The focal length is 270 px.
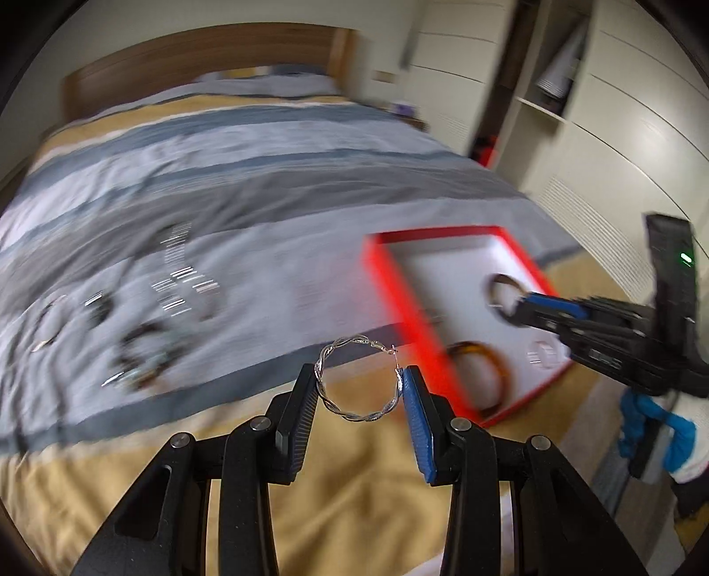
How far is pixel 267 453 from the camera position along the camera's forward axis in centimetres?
6.8

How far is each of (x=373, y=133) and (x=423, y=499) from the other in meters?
0.870

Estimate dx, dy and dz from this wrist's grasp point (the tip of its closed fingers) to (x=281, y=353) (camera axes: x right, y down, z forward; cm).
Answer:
(-6.3, 0.6, 7.9)

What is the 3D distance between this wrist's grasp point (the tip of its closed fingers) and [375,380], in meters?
0.084

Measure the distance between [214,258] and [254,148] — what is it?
388 millimetres

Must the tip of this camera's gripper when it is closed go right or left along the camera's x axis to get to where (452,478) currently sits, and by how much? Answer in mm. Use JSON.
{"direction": "right", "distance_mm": 26}

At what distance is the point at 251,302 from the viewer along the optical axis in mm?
238

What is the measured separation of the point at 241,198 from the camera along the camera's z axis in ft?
1.146

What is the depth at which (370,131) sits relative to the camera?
0.724 meters

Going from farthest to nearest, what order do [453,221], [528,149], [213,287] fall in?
1. [528,149]
2. [453,221]
3. [213,287]

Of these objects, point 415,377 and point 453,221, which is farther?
point 453,221

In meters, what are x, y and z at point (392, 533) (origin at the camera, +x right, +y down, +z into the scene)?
(0.021, 0.154, 0.133)

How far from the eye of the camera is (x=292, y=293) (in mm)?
254

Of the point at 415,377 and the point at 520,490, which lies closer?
the point at 520,490

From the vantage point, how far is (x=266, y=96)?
38.66 inches

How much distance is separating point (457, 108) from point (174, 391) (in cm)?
183.6

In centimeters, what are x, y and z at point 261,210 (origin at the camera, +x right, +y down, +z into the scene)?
(-13.1, -12.2, 33.4)

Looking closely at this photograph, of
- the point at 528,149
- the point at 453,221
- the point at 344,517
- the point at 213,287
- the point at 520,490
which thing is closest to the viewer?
the point at 520,490

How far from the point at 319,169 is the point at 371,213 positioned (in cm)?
17.0

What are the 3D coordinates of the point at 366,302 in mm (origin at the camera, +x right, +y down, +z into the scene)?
(6, 0, 263)

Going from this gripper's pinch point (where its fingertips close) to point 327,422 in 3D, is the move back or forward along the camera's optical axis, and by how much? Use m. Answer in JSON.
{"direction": "forward", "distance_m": 0.047}

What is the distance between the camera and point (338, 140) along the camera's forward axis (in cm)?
59.9

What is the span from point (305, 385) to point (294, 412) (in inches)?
0.68

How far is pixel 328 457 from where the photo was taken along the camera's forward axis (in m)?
0.161

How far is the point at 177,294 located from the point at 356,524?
0.249 meters

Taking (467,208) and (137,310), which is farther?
(467,208)

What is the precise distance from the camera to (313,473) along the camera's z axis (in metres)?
0.151
